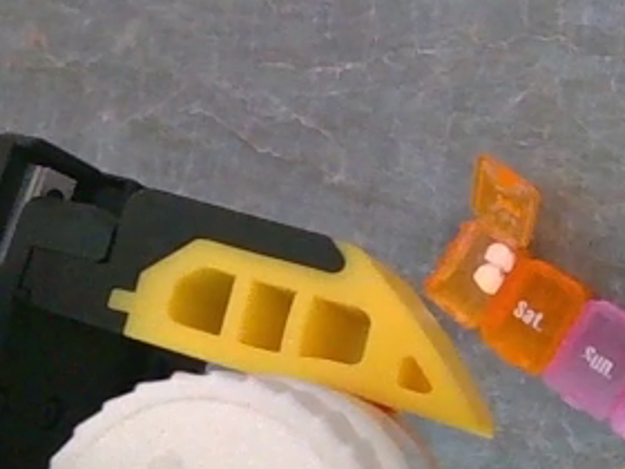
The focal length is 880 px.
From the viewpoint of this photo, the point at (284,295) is 5.9 inches away.
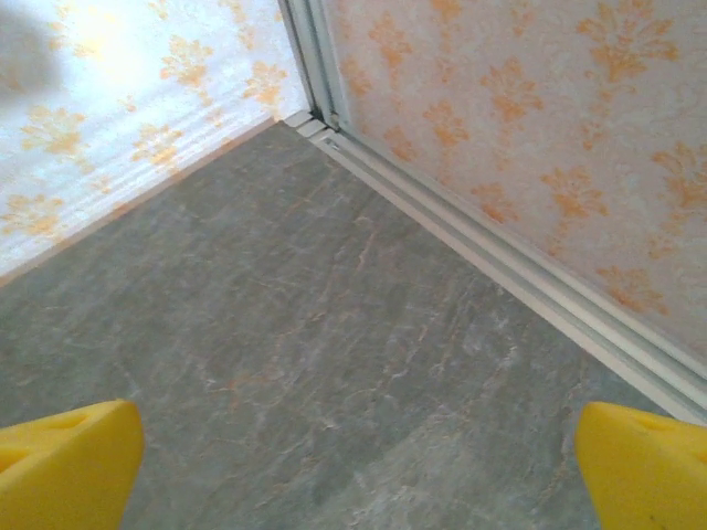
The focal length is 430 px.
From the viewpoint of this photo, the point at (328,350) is 13.1 inches away.
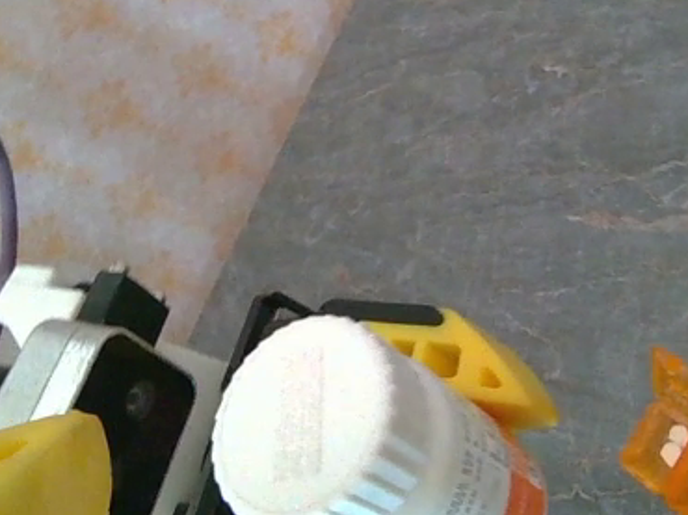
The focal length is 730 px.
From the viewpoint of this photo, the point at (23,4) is 24.7 inches away.
